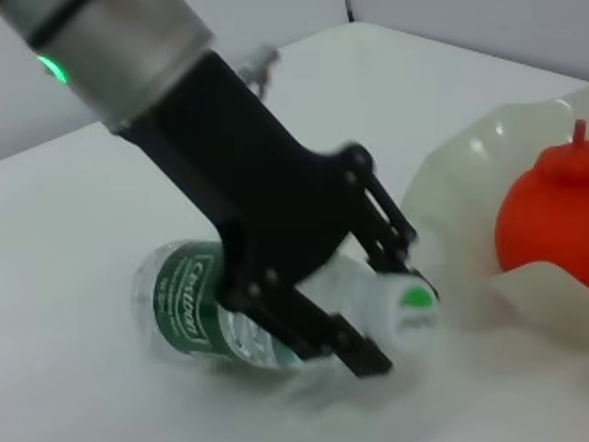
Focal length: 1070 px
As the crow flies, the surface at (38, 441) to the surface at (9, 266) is 21.2 centimetres.
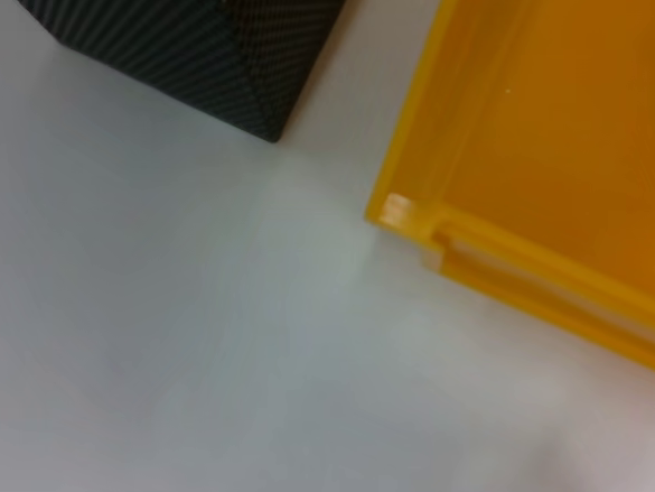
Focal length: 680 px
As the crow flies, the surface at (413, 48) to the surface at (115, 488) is 14.7 centimetres.
